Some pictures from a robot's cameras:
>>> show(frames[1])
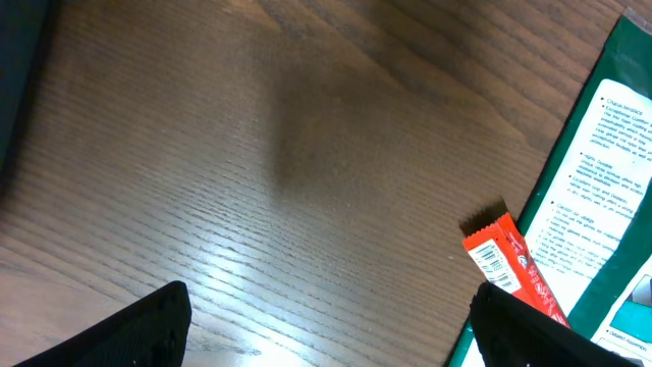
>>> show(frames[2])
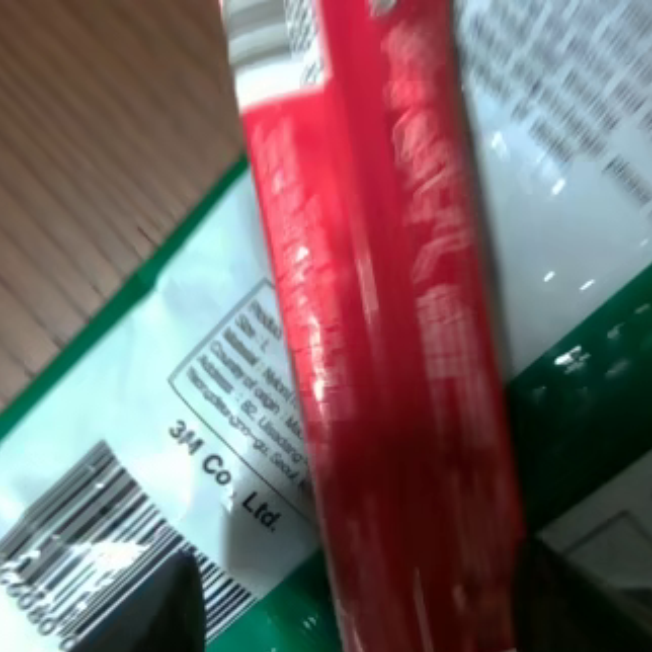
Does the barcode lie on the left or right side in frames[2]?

left

